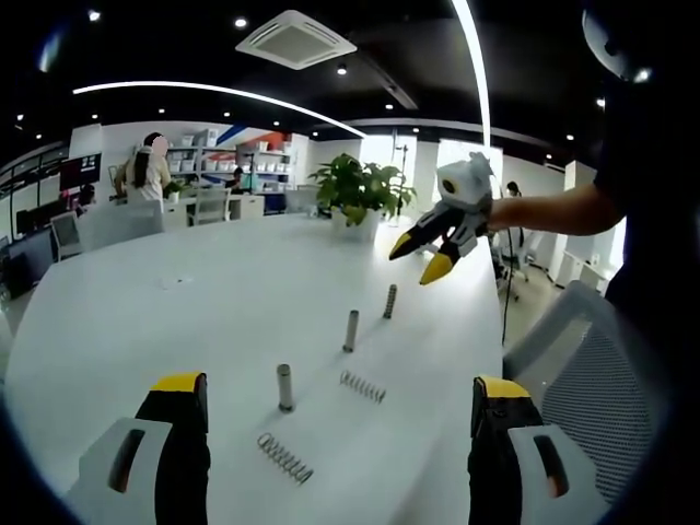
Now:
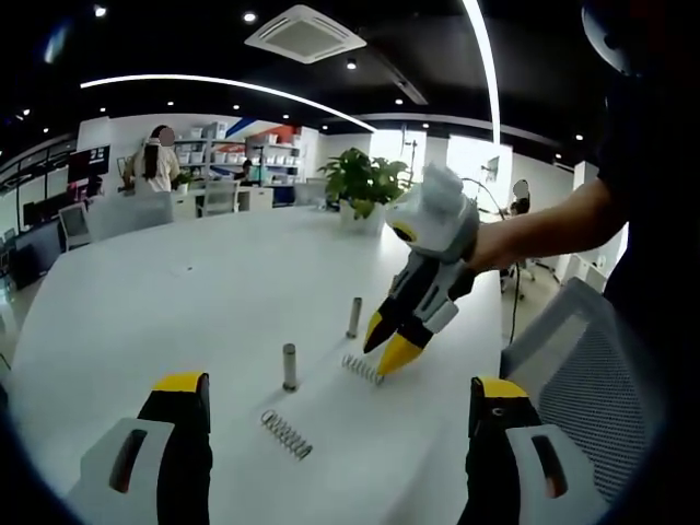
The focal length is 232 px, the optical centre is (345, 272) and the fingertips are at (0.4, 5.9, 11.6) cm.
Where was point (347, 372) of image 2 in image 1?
[345, 388]
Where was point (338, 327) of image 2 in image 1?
[334, 341]
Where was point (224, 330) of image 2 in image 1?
[217, 346]
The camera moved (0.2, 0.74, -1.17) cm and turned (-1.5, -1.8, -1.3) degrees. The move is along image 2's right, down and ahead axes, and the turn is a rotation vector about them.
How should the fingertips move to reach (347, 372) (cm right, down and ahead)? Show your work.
Match in image 1: (345, 388)
Lens distortion: small
Corrected for the turn = (345, 388) rotated by (1.5, 1.8, 1.3) degrees = (350, 381)
Parallax in y = 381 - 372 = 9 px, too small to triangulate
Estimated depth ~ 24.6 cm
Right of the camera ~ 0.2 cm
Down from the camera ~ 11.3 cm
Offset = (right, down, depth) - fingertips = (0.2, 11.3, 24.6) - (0.4, 5.9, 11.6) = (-0.2, 5.4, 13.0) cm
Between the fingers? no
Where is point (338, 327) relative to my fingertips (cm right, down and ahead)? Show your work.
Match in image 1: (334, 341)
Lens distortion: small
Corrected for the turn = (334, 341) rotated by (1.5, 1.8, 1.3) degrees = (340, 334)
Parallax in y = 334 - 327 = 7 px, too small to triangulate
Estimated depth ~ 32.5 cm
Right of the camera ~ -0.9 cm
Down from the camera ~ 7.9 cm
Offset = (right, down, depth) - fingertips = (-0.9, 7.9, 32.5) - (0.4, 5.9, 11.6) = (-1.3, 2.0, 20.9) cm
Between the fingers? no
